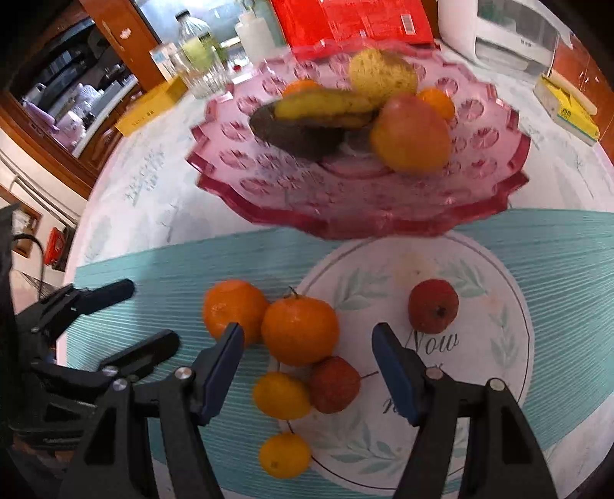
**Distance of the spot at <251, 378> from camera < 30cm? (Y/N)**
Y

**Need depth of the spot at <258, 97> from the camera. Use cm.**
Roughly 20.0cm.

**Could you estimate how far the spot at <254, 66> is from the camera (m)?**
I'd estimate 0.340m.

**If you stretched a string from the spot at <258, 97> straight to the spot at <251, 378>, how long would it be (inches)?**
10.4in

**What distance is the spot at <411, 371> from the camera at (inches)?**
3.0in.

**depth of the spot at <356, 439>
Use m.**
0.123m.

